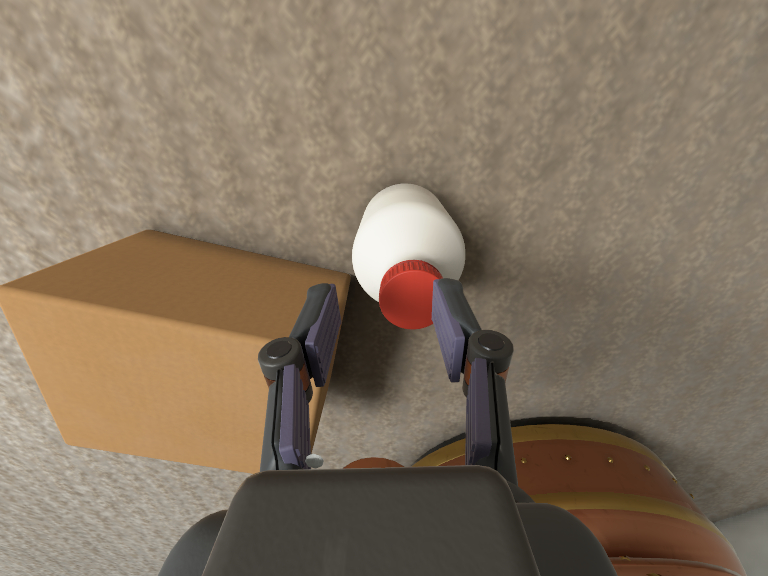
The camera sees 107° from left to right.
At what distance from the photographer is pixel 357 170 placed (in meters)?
0.319

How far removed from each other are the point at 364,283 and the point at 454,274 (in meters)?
0.076

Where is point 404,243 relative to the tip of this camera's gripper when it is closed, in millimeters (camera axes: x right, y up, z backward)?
(14, 47, -75)

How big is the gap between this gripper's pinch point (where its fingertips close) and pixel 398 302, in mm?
54

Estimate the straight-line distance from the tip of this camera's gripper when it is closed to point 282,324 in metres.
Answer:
0.153

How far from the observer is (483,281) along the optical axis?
1.245 feet

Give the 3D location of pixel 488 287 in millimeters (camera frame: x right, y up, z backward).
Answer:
(140, 1, -384)

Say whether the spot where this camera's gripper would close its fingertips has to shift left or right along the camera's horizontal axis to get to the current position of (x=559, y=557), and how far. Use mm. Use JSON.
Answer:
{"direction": "right", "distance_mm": 25}

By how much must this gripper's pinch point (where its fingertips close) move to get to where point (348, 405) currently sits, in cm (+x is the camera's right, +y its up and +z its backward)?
(-6.3, -19.2, -36.3)

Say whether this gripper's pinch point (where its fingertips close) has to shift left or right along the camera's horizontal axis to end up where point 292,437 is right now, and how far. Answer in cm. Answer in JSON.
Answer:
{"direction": "left", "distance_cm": 2.4}

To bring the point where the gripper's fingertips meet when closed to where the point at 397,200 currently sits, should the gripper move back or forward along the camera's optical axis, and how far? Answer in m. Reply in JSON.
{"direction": "forward", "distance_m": 0.103}

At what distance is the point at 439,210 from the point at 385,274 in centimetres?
7.6

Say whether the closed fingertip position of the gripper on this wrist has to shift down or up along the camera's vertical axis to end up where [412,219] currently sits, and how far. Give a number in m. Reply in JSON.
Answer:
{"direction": "up", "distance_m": 0.066}

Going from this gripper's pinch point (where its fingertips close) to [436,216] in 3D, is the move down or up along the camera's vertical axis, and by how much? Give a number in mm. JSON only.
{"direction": "up", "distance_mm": 70}

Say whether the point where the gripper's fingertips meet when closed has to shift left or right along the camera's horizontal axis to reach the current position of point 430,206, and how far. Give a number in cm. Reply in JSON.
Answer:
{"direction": "right", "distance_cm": 3.7}

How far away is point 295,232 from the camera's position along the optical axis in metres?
0.354

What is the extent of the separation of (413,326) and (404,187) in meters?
0.161

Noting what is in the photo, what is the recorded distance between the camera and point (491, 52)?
0.877 feet

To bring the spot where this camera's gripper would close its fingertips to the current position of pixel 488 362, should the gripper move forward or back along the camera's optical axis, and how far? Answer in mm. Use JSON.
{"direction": "back", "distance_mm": 42}

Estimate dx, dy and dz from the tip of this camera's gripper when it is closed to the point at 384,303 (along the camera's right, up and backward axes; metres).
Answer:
(0.000, 0.003, -0.053)
